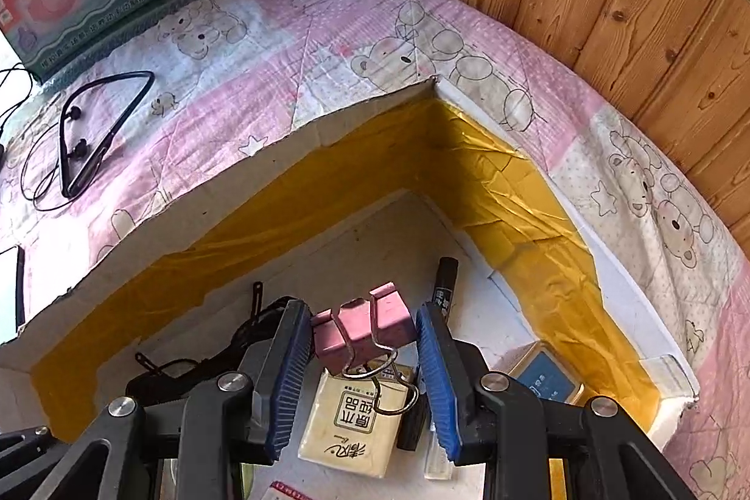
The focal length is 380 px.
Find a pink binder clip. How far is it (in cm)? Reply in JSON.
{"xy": [363, 330], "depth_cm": 11.4}
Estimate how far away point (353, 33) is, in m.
0.374
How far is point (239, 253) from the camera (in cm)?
21.1
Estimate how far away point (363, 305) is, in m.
0.122
